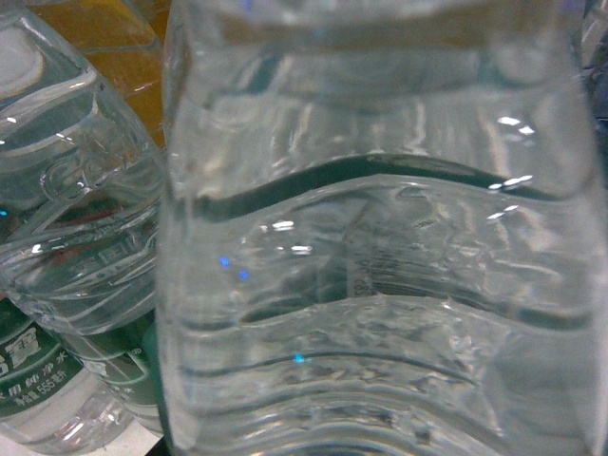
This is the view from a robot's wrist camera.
(1) Estimate how far from the lens the spot at pixel 63,232 is.
Solution: 10.4 cm
(2) Estimate how far from the lens the spot at pixel 264,432 is.
Solution: 8.0 cm
(3) Estimate how far from the lens the spot at pixel 123,342 is.
Solution: 12.7 cm
(4) Estimate how far from the lens the spot at pixel 75,85 is.
Solution: 9.8 cm
(5) Estimate how far from the lens the spot at pixel 72,428 is.
Solution: 18.8 cm
(6) Estimate how far from the lens the spot at pixel 77,143 is.
Solution: 9.9 cm
